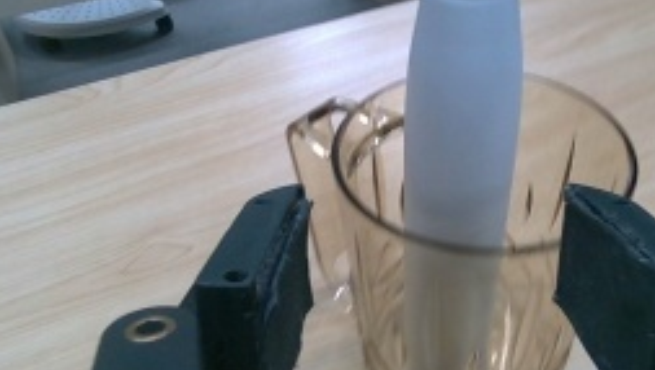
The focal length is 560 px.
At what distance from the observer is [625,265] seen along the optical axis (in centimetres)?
7.7

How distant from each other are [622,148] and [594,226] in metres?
0.065

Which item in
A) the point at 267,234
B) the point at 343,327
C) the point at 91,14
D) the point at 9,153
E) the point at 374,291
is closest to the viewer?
the point at 267,234

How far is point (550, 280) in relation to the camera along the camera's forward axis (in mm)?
126

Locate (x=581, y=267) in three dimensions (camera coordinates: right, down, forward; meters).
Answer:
(0.042, 0.014, 0.090)

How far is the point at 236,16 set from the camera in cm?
181.5

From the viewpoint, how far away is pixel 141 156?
325 millimetres

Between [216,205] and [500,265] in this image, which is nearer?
[500,265]

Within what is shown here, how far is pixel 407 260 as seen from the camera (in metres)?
0.130

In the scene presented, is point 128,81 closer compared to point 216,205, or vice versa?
point 216,205

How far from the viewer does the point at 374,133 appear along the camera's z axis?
6.79 inches

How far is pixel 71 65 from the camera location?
1.645 meters

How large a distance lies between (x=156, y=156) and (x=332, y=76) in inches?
4.95

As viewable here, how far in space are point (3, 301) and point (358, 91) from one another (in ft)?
0.724

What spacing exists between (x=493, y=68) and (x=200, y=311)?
0.093 m

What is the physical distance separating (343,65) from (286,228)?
0.311 metres

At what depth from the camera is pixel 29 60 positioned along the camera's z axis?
1677 millimetres

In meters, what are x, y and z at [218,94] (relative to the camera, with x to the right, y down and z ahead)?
(-0.069, -0.058, 0.371)

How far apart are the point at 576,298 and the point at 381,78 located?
0.952ft

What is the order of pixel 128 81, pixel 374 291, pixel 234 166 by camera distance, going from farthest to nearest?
pixel 128 81 → pixel 234 166 → pixel 374 291

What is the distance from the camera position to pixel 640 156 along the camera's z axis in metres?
0.287

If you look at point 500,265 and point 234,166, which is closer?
point 500,265

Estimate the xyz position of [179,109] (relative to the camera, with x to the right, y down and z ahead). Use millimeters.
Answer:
(-91, -47, 360)
